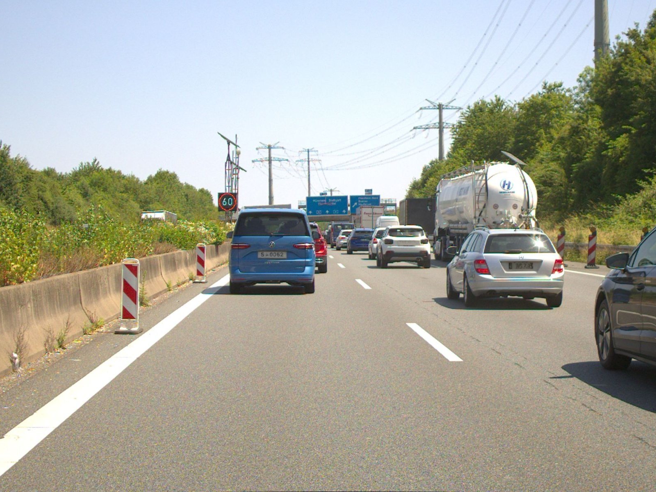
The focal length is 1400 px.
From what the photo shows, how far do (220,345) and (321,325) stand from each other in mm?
3753

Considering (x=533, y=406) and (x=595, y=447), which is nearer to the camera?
(x=595, y=447)

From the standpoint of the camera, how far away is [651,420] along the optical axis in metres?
10.8

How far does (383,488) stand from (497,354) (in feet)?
27.5

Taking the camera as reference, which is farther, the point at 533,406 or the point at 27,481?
the point at 533,406

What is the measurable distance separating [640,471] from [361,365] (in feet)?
21.4

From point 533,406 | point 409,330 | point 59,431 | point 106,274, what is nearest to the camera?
point 59,431

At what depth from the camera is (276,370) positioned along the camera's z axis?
47.9ft

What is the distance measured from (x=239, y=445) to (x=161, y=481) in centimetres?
148

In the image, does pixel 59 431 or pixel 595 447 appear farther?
pixel 59 431

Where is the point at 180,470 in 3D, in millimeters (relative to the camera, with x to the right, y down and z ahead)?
(-907, 1375, 8654)

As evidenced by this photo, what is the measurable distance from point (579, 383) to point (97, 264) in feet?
32.4

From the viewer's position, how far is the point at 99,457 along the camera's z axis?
9129 millimetres

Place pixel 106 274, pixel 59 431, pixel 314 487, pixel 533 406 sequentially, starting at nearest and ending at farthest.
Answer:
pixel 314 487 < pixel 59 431 < pixel 533 406 < pixel 106 274

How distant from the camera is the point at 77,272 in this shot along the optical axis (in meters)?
19.8

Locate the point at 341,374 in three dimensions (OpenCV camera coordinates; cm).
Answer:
(13, 128, 1408)

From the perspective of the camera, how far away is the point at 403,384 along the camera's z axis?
43.8ft

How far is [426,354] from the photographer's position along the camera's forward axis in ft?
53.6

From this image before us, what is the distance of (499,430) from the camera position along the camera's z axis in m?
10.4

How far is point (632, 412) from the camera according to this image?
1139 cm

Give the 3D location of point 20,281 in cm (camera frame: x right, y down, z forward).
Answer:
(-346, 40, 1582)

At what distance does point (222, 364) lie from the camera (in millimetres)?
15217

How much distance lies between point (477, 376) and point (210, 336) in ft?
19.0
